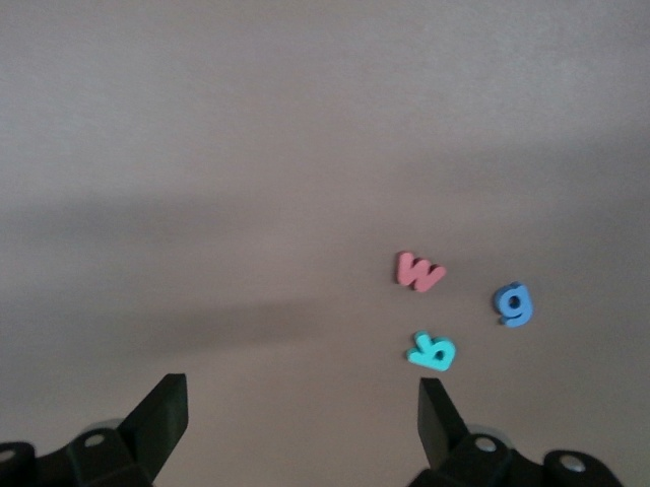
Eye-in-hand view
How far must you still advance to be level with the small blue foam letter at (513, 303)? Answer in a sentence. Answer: The fingertips would draw even with the small blue foam letter at (513, 303) after a forward move of 14.8 centimeters.
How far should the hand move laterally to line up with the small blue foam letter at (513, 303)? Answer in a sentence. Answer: The sideways correction needed to align the end effector with the small blue foam letter at (513, 303) is 15.7 centimeters to the right.
